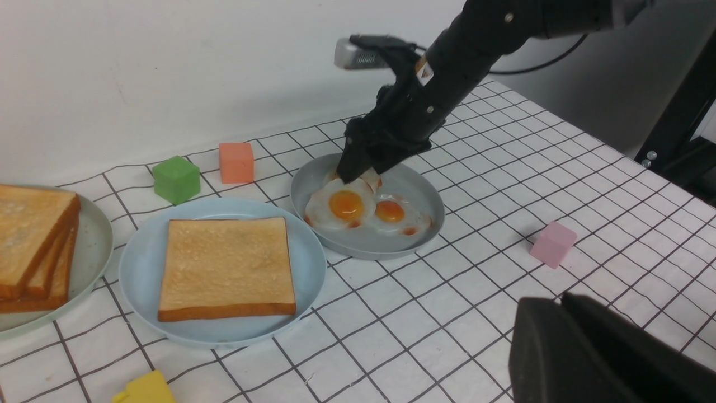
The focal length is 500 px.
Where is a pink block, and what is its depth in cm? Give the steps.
Location: (557, 237)
Endpoints: (542, 261), (564, 227)
Span in pixels = √((564 - 542)² + (261 - 227)²) = 40 px
True span ≈ 5.3 cm
Depth = focal length × true span / span in pixels = 500 × 5.3 / 40 = 66.2 cm
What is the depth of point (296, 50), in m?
0.69
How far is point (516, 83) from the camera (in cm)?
118.4
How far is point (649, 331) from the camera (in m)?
0.56
